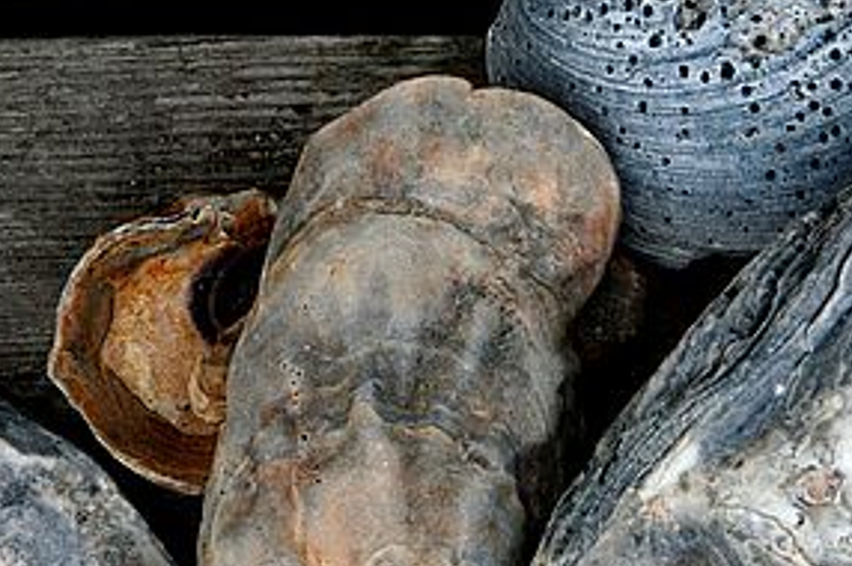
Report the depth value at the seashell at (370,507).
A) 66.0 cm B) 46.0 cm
B
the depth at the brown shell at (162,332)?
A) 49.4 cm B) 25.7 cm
A
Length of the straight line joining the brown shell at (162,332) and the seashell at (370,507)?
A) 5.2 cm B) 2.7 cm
A
